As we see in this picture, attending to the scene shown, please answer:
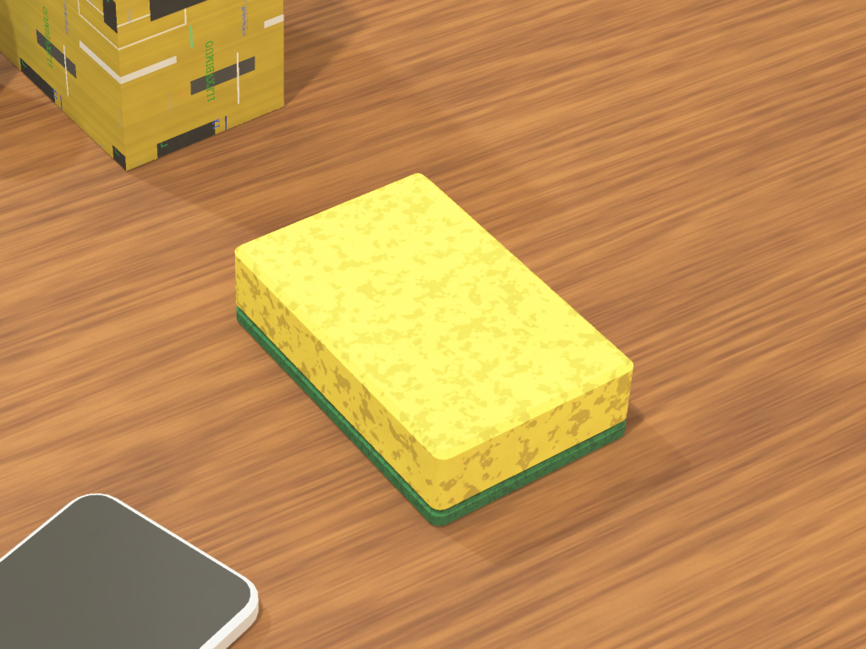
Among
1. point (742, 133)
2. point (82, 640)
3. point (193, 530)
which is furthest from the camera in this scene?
point (742, 133)

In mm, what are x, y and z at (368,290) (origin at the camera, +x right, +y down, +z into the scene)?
(-20, -11, 703)

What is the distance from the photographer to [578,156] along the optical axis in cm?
80.9

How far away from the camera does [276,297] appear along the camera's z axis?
70.3 centimetres

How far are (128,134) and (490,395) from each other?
18.7 centimetres

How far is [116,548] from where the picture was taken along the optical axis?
650mm

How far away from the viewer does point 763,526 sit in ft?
2.22

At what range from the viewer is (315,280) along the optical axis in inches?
27.79

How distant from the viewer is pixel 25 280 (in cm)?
74.7

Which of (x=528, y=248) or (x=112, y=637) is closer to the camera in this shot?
(x=112, y=637)

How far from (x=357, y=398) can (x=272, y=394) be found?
0.134ft

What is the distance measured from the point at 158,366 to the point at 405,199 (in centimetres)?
9.7

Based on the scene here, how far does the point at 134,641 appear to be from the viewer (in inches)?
24.59

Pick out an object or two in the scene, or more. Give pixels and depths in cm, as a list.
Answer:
- sponge [431, 346]: 68.5 cm

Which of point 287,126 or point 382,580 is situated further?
point 287,126

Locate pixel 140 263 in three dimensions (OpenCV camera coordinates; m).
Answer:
(-0.097, -0.020, 0.756)

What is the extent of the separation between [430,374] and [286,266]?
6.6cm

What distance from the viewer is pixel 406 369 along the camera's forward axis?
2.222 feet
